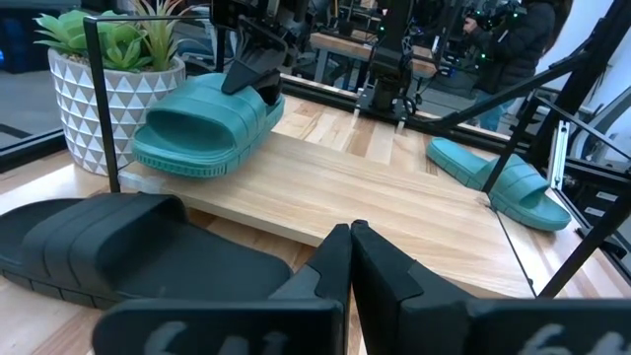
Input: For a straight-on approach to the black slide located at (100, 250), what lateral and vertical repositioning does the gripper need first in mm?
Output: 155 millimeters left, then 60 millimeters down.
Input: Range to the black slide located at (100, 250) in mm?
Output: About 210 millimeters.
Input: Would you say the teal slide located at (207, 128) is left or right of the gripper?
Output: Left.
